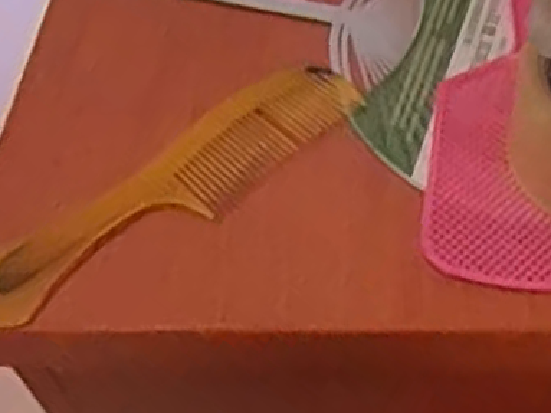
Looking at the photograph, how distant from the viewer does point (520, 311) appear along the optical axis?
38.0 centimetres

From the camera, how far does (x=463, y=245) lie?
1.329 feet

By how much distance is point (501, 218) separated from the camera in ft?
1.357

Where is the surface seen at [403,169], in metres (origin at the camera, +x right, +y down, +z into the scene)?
(0.064, -0.019, 0.438)

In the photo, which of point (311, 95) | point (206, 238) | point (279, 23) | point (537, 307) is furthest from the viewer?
point (279, 23)

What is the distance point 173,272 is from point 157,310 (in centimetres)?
1.9

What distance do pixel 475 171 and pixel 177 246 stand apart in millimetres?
148

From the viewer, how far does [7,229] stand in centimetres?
43.5

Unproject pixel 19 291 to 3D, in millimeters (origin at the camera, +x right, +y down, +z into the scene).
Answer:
(-112, 37, 421)

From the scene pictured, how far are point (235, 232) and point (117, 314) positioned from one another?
0.208 ft

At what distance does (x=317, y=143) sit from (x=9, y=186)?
0.495 ft

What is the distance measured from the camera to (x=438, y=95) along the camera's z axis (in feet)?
1.523

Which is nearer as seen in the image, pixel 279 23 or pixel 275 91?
pixel 275 91

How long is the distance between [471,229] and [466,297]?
0.122ft

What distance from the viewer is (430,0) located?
512 mm

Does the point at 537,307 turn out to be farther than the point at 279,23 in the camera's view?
No

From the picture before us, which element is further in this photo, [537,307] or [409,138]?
[409,138]

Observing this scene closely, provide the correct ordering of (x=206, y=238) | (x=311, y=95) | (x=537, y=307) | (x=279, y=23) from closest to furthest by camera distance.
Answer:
1. (x=537, y=307)
2. (x=206, y=238)
3. (x=311, y=95)
4. (x=279, y=23)

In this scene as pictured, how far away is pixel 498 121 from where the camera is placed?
0.447 meters

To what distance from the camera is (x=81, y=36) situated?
0.525m

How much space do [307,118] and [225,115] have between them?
43 millimetres

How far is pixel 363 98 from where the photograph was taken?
46.7cm

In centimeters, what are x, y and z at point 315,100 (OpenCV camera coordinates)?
(2.1, -5.6, 46.8)
